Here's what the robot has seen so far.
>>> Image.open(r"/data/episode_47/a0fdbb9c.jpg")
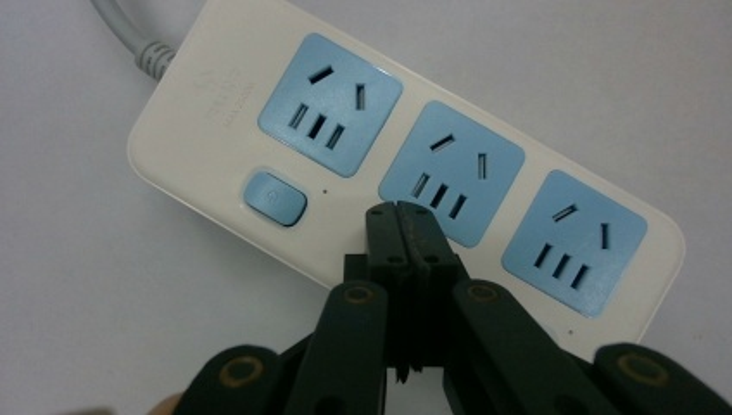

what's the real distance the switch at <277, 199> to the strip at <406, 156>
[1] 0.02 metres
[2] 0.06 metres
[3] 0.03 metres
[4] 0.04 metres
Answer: [4]
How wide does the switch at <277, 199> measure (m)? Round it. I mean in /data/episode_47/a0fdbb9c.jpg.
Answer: 0.01 metres
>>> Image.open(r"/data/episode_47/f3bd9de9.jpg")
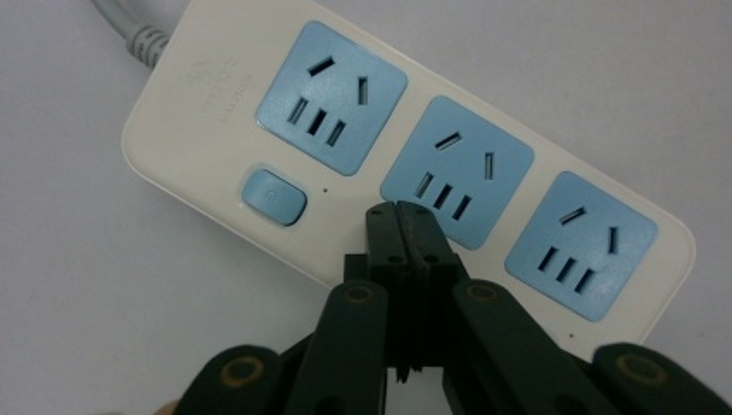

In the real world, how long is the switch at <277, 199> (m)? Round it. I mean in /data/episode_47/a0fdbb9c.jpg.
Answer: 0.02 metres
